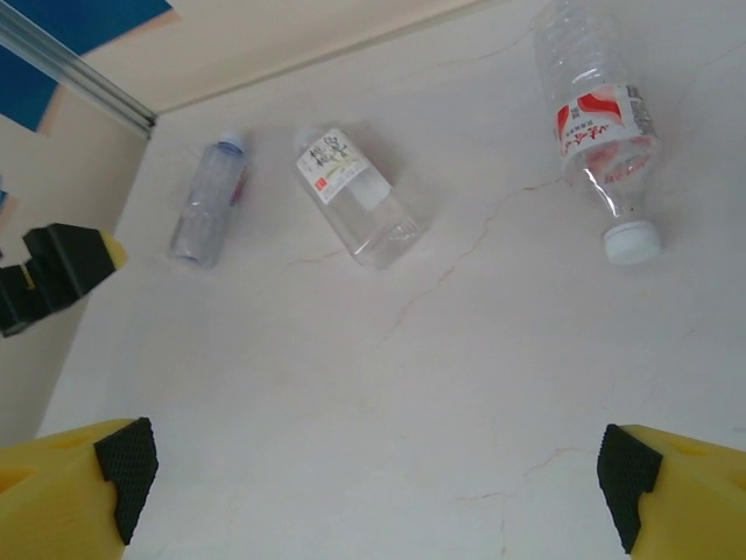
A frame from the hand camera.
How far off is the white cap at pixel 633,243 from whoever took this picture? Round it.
about 29 centimetres

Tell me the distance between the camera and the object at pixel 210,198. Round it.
about 55 centimetres

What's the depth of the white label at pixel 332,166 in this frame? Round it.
about 45 centimetres

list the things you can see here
plastic bottles, gripper fingers, veined white surface, pale wall, metal strip

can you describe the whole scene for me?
a few see-through plastic bottles are lying on their sides on a whitish surface with thin brownish veins. yellow gripper fingers with black pads poke in from the bottom corners, and another black and yellow part sticks in from the left. behind the surface there's a pale wall with some blue patches and a metal strip in the top left.

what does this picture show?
three clear plastic bottles lying on a pale, marble-look surface, with yellow and black gripper parts at the edges.

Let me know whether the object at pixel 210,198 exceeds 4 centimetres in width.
yes

